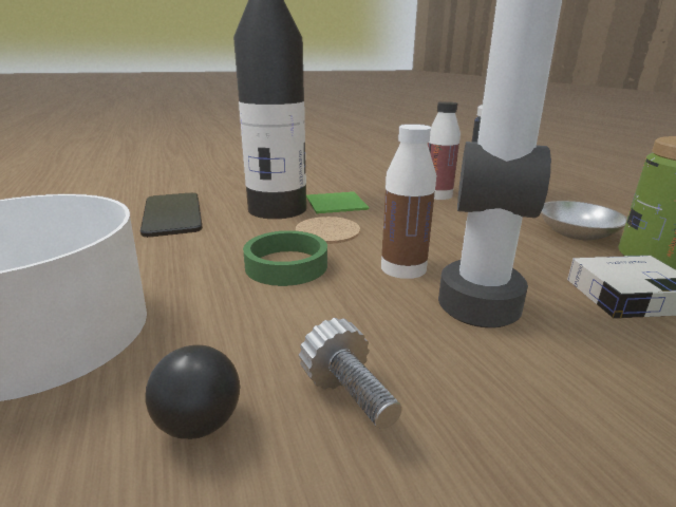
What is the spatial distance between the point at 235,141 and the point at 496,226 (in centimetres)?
91.8

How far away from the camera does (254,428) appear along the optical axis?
0.279m

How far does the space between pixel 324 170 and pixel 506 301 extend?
56.8 centimetres

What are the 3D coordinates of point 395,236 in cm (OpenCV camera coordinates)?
(5.9, -1.8, 44.7)

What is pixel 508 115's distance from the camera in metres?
0.325

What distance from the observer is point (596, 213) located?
599mm

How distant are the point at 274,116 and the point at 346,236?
0.590ft

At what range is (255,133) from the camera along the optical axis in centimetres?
57.3

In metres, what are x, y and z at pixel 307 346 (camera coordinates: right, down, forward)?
(-0.021, 0.064, 0.299)

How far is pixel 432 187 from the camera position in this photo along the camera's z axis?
1.410ft

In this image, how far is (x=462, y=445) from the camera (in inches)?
10.57

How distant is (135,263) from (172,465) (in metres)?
0.176

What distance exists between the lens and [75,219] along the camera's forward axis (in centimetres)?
41.3

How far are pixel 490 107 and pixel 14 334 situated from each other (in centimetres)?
36.8

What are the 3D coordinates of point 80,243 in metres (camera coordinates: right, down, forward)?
(-0.250, -0.010, 0.423)

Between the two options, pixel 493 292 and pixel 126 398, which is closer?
pixel 126 398

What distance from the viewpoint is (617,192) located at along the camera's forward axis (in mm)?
750

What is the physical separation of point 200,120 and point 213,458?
53.65 inches

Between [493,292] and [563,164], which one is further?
[563,164]

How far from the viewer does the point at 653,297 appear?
0.390 metres

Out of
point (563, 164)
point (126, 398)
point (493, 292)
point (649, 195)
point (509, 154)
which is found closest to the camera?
point (126, 398)

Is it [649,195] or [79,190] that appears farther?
[79,190]

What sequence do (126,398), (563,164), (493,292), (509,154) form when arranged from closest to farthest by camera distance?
(126,398) → (509,154) → (493,292) → (563,164)
